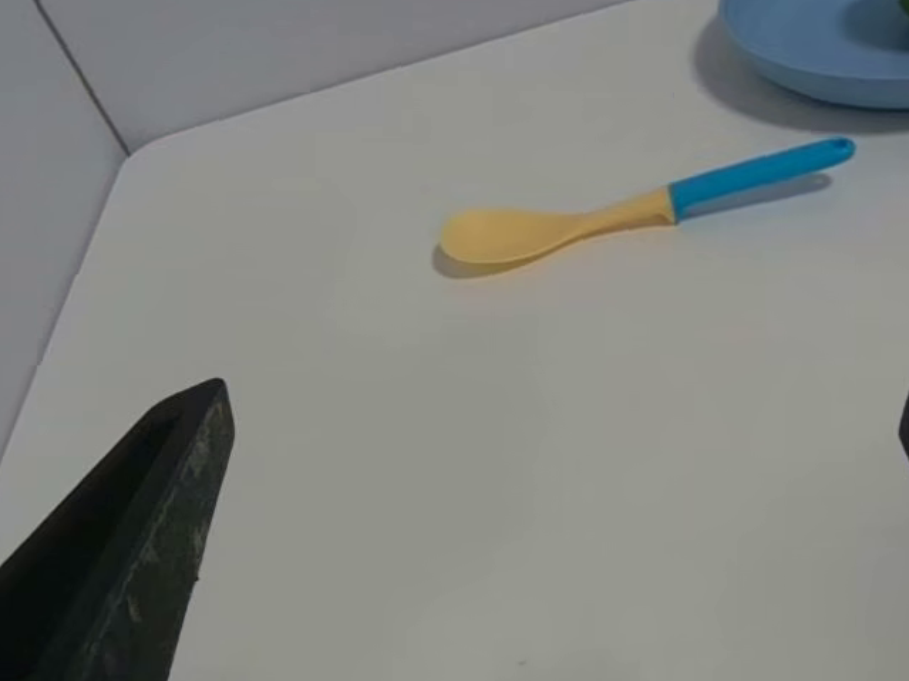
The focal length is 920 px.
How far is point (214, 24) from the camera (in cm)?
56.0
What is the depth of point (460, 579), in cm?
29.8
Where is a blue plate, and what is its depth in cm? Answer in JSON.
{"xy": [830, 40], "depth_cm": 45.9}
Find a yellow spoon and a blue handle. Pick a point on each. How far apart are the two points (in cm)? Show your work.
Yellow spoon: at (488, 235), depth ≈ 41.1 cm
Blue handle: at (817, 157), depth ≈ 37.4 cm
Difference in the image plane ≈ 13.7 cm
Depth difference = 41.1 - 37.4 = 3.7 cm
Straight-line distance = sqrt(difference in the image plane^2 + depth difference^2) = sqrt(13.7^2 + 3.7^2) = 14.2 cm
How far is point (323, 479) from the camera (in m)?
0.35
